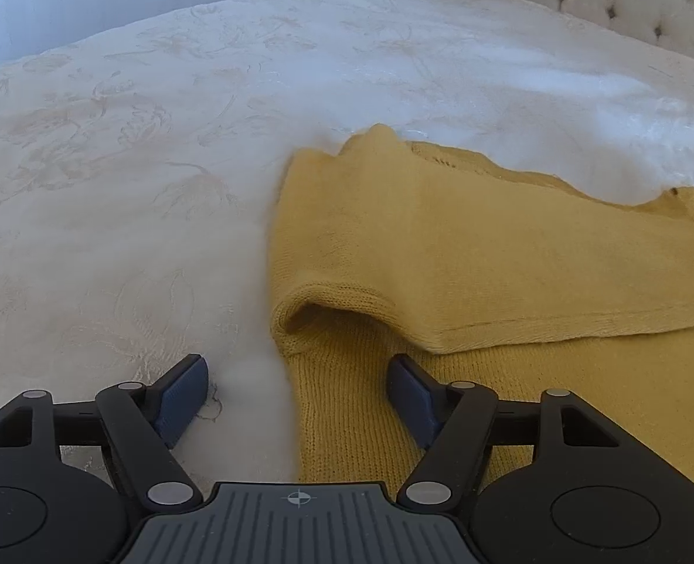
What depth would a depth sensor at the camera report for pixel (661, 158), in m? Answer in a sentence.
The picture puts pixel (661, 158) at a depth of 0.346m.

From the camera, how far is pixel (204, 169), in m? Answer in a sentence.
From the viewpoint of this photo, pixel (204, 169) is 0.233m away.

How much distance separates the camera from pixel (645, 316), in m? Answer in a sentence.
Pixel (645, 316) lies at roughly 0.168m from the camera.

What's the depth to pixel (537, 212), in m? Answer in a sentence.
From the look of it, pixel (537, 212) is 0.224m from the camera.

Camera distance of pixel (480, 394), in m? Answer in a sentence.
Pixel (480, 394) has a depth from the camera of 0.102m.

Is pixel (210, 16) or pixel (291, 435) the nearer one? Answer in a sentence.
Between pixel (210, 16) and pixel (291, 435), the lens is nearest to pixel (291, 435).

